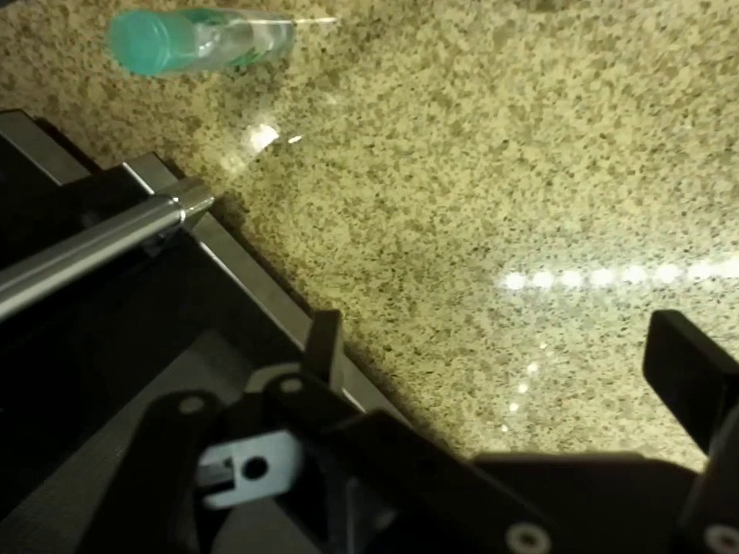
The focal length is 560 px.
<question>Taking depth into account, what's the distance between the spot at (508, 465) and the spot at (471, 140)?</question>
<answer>roughly 24.6 centimetres</answer>
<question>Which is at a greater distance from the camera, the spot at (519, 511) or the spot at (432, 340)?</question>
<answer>the spot at (432, 340)</answer>
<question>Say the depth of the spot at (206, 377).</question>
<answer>roughly 32.4 centimetres</answer>
